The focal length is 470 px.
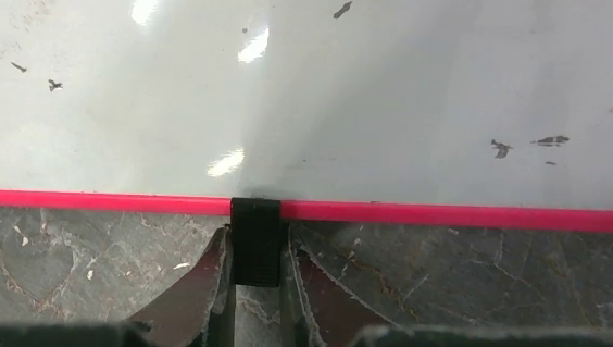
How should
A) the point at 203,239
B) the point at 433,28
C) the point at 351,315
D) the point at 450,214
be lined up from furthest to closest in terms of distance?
the point at 203,239, the point at 450,214, the point at 433,28, the point at 351,315

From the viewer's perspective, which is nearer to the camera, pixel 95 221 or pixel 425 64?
pixel 425 64

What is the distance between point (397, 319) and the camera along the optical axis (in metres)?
0.146

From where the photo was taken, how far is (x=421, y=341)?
35 mm

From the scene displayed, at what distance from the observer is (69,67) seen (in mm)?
114

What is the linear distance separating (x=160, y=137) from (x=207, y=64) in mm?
24

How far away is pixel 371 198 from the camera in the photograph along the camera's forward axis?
122 millimetres

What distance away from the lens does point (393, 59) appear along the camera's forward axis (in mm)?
105

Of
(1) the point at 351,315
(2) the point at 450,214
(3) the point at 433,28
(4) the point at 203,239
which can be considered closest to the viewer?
(1) the point at 351,315

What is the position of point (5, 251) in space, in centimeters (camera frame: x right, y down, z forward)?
(-11.6, 3.0, 17.0)

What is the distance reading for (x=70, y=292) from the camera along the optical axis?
16.4 cm

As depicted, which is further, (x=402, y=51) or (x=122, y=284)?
(x=122, y=284)

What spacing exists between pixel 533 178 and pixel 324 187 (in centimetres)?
4.9

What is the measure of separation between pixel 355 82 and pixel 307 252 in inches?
1.71

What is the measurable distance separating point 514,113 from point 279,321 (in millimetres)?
92

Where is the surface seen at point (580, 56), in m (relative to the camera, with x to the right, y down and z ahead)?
(0.057, -0.024, 0.103)

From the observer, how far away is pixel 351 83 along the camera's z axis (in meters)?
0.108

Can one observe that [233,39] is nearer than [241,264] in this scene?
Yes

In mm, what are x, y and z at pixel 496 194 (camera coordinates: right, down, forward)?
(45, 5, 117)

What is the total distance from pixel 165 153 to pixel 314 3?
0.175ft

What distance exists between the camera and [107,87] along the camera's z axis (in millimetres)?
114

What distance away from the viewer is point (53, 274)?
166 millimetres

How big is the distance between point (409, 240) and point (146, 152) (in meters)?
0.083
